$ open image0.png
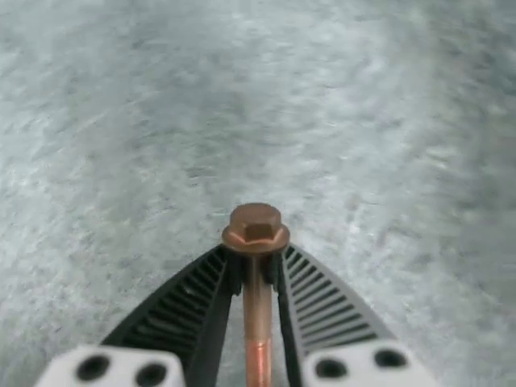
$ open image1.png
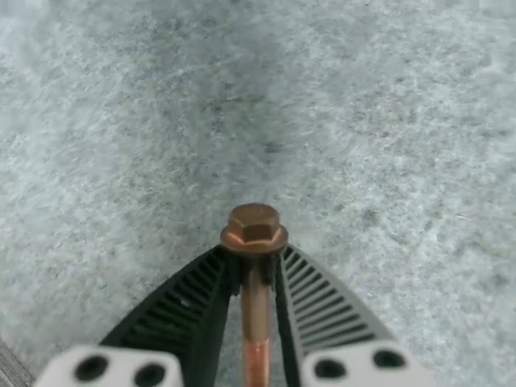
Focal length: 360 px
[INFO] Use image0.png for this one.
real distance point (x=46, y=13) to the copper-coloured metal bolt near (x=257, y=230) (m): 0.18
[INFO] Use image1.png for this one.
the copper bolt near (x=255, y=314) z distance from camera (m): 0.13
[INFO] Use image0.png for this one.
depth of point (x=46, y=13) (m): 0.20
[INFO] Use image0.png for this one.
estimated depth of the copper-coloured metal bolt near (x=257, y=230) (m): 0.12
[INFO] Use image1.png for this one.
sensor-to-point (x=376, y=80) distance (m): 0.18
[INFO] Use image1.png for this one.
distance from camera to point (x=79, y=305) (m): 0.19
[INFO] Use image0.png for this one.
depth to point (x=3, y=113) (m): 0.20
